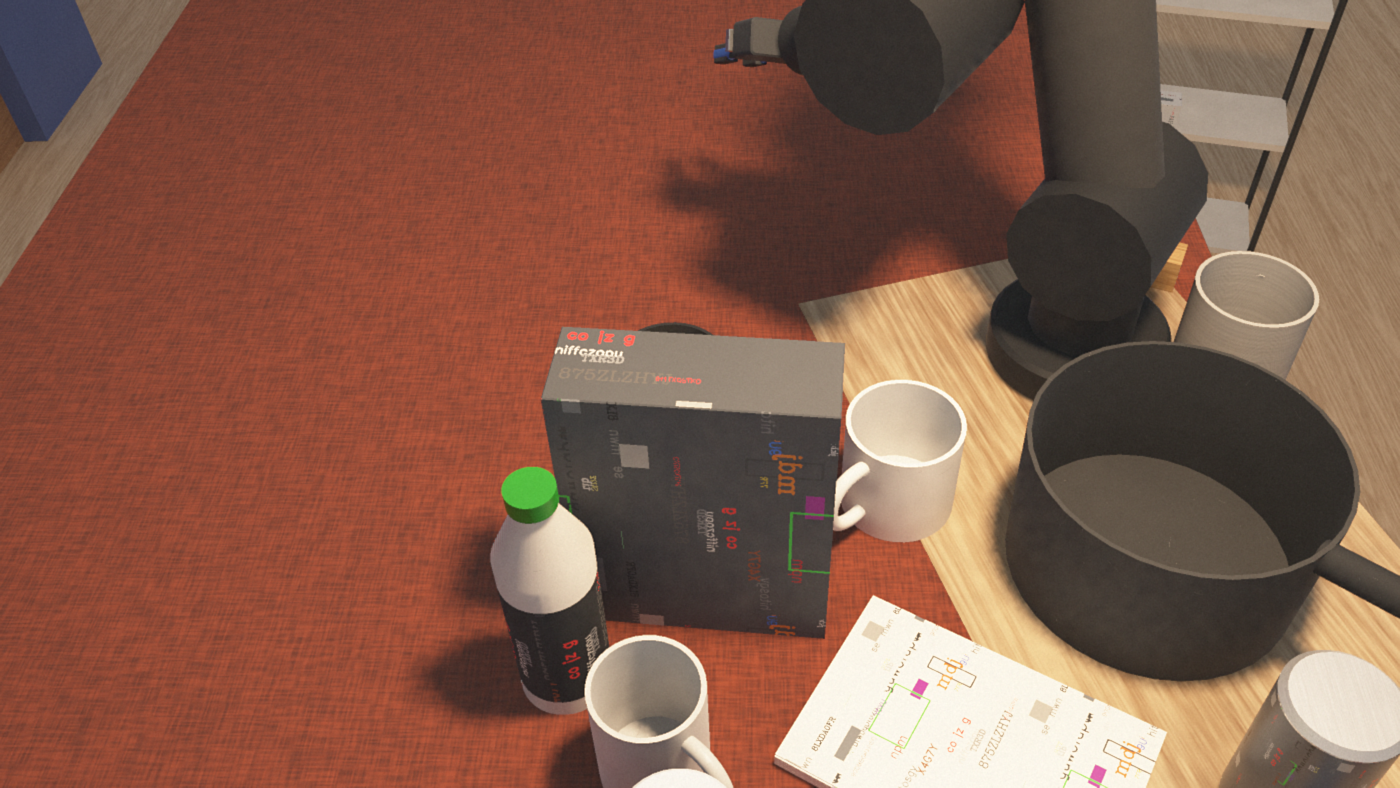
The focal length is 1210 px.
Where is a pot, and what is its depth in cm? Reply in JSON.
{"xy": [1185, 501], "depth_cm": 87.6}
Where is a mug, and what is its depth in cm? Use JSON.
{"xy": [900, 437], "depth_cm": 90.1}
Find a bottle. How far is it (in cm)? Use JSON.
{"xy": [548, 592], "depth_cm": 68.3}
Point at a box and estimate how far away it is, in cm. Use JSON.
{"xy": [701, 473], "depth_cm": 70.3}
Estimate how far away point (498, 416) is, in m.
0.965
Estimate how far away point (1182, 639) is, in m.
0.744
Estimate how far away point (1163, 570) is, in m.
0.703
